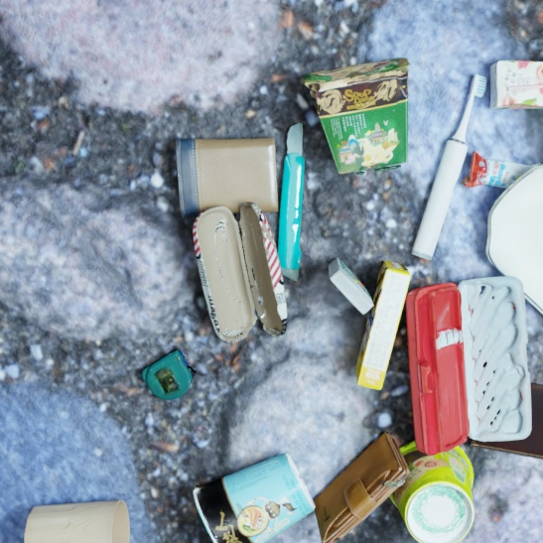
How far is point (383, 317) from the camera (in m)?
1.050
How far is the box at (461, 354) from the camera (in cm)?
107.8
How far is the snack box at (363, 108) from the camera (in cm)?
101.9
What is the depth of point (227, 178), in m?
1.036
